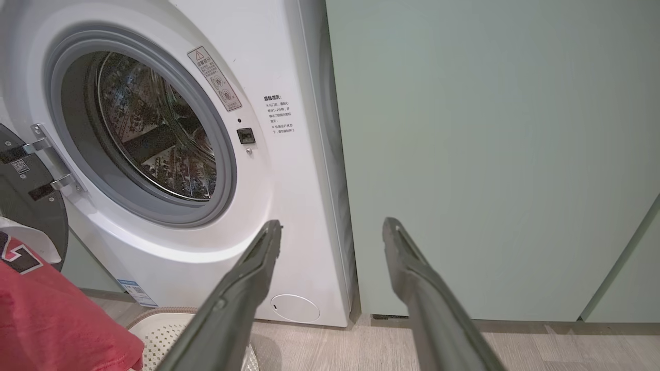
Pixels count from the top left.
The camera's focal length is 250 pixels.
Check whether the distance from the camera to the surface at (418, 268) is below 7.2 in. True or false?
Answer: True
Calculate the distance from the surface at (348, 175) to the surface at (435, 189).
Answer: 4.7 in
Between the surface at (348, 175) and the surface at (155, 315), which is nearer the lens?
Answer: The surface at (348, 175)
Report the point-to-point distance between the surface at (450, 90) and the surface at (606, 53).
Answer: 6.1 in
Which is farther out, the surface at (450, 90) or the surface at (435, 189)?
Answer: The surface at (435, 189)
